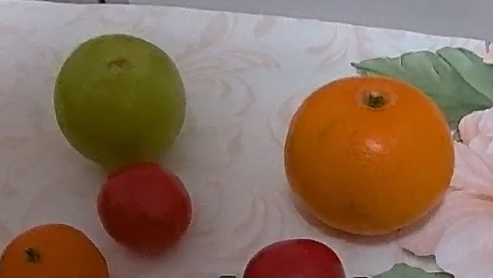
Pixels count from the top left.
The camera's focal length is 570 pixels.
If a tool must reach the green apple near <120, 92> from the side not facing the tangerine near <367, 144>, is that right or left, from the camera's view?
left
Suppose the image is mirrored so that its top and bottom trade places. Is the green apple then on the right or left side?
left
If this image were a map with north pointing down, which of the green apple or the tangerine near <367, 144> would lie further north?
the tangerine
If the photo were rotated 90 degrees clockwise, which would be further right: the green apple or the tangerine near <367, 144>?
the green apple
